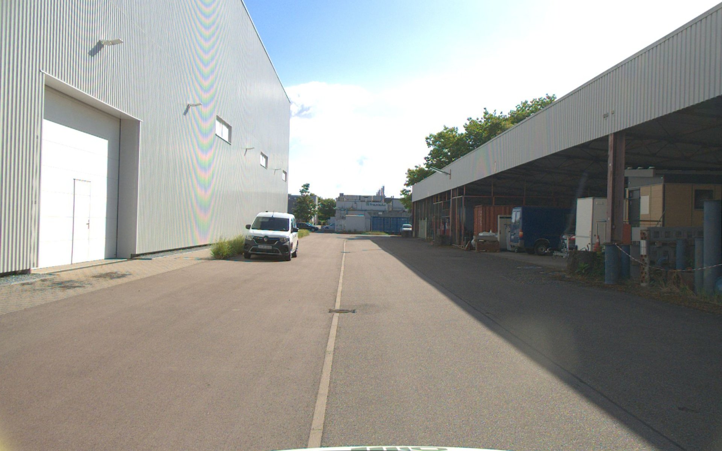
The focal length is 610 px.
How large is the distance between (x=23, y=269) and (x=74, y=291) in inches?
92.9

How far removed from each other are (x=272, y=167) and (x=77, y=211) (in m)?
38.2

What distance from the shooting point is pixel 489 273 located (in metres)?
18.6

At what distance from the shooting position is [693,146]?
26830 millimetres

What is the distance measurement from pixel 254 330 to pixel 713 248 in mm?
9751

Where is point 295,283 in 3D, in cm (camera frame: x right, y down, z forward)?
(-185, 151, 1566)

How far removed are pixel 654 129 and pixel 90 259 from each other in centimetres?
2114

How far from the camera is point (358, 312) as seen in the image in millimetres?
11103

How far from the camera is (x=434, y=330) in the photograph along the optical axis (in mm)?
8993

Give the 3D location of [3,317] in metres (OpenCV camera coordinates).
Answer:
(-5.08, 1.28, 8.50)

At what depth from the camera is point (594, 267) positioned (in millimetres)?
16543

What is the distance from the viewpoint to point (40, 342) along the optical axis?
7.10 metres

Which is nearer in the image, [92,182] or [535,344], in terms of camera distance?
[535,344]

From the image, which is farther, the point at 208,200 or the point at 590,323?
the point at 208,200

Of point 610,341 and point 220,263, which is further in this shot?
point 220,263

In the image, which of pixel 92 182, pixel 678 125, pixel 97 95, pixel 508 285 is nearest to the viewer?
pixel 508 285

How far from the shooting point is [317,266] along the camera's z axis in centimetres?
2191

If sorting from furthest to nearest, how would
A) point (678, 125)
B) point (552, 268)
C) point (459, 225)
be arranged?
point (459, 225), point (678, 125), point (552, 268)

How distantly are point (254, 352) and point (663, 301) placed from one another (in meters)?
8.61

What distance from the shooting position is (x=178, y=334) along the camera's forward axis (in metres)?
8.07

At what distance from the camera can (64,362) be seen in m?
6.23

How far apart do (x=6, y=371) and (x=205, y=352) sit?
2041 millimetres

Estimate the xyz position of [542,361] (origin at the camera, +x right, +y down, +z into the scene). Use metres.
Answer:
(1.97, 1.50, 6.82)
